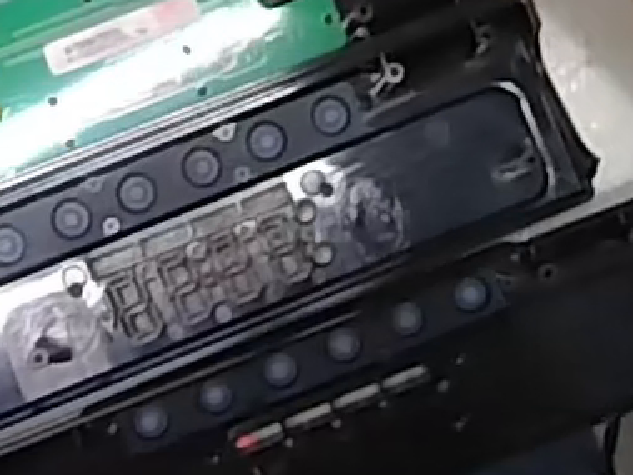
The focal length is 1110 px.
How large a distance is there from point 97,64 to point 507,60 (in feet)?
0.423

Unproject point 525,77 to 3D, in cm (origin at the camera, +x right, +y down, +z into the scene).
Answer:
(6.7, -5.1, 35.3)

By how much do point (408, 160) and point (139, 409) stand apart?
0.116 meters

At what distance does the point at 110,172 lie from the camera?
34.4 centimetres

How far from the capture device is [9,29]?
1.097ft

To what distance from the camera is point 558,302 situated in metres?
0.361

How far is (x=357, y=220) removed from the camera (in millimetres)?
350

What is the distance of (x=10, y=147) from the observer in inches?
13.29

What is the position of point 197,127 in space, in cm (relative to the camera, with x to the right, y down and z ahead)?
(-3.7, -3.4, 34.6)

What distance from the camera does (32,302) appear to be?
0.344 metres

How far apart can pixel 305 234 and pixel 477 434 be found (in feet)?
0.290

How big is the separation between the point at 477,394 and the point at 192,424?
93mm

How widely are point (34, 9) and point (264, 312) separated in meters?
0.117

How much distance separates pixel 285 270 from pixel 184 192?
1.59 inches

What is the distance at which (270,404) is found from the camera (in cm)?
35.2

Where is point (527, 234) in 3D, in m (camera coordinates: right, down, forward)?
(0.068, -0.001, 0.356)

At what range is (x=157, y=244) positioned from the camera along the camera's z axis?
1.137ft

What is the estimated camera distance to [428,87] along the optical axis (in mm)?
352
